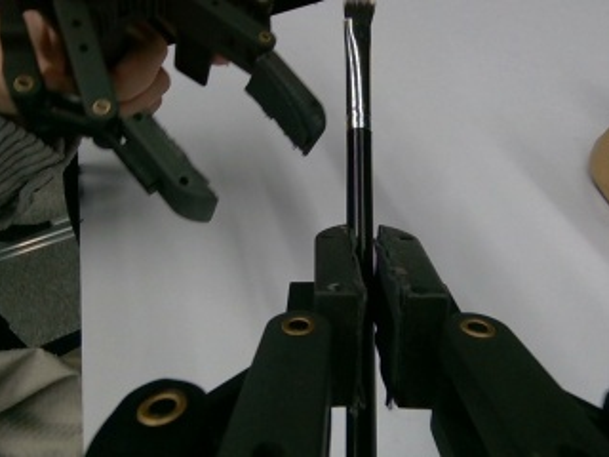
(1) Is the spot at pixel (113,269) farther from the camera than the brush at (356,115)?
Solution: Yes.
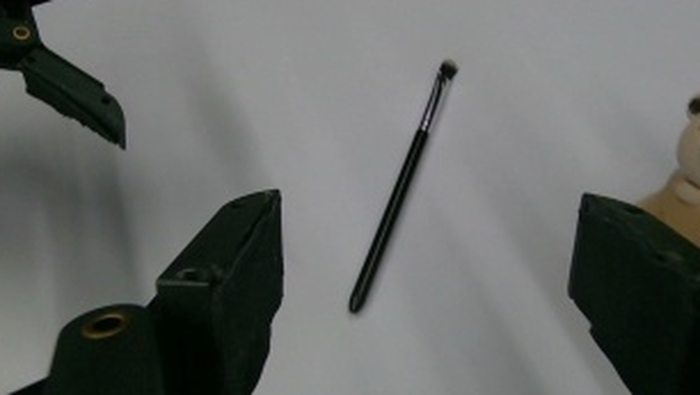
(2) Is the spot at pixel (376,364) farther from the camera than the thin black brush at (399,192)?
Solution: No.
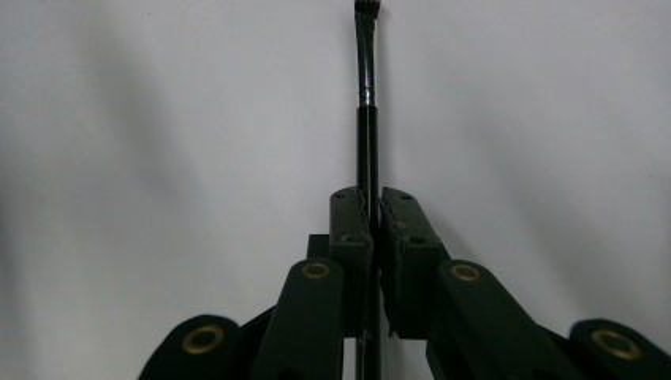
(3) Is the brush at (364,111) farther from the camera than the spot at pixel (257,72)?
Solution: No.
